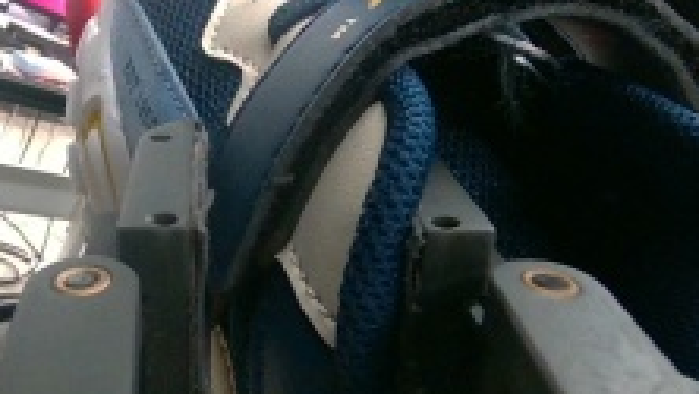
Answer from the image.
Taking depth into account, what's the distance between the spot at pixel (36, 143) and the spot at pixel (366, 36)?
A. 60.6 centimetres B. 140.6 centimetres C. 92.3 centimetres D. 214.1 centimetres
D. 214.1 centimetres
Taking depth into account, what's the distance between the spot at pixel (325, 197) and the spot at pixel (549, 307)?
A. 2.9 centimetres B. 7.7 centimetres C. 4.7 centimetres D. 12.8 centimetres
A. 2.9 centimetres
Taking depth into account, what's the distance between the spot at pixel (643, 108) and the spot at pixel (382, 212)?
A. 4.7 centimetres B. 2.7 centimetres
A. 4.7 centimetres
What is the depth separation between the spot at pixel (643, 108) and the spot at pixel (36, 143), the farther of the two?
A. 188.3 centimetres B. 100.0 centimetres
A. 188.3 centimetres
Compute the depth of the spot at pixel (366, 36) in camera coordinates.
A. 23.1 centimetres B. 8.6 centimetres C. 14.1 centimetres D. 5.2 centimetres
B. 8.6 centimetres
